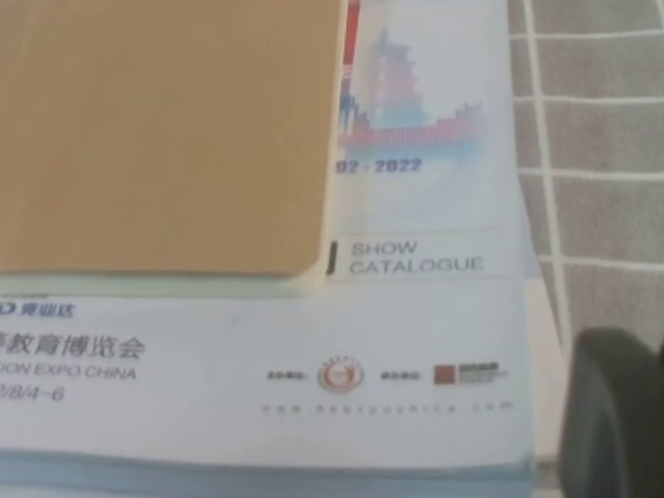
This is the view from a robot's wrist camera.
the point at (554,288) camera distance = 29.4 centimeters.
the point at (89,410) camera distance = 24.8 centimeters.
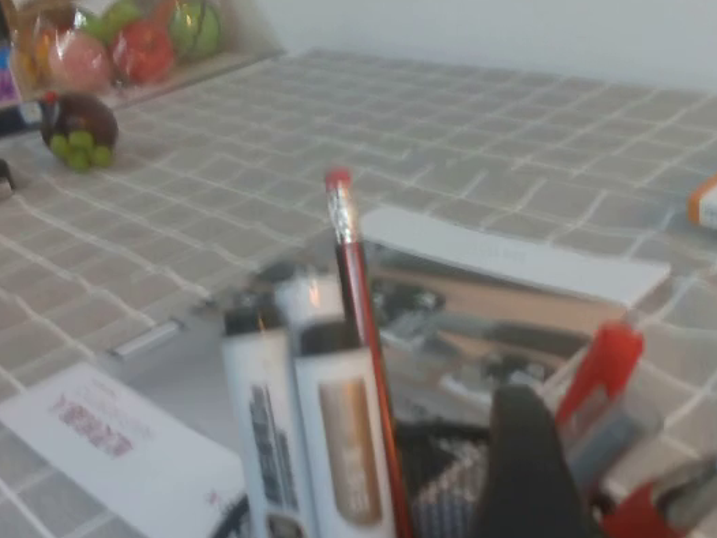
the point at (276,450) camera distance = 18.1 centimeters.
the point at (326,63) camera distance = 101.6 centimeters.
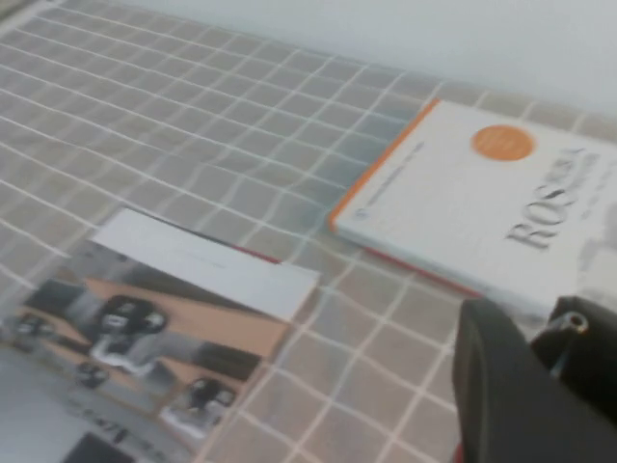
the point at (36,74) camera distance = 76.4 centimeters.
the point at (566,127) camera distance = 56.8 centimeters.
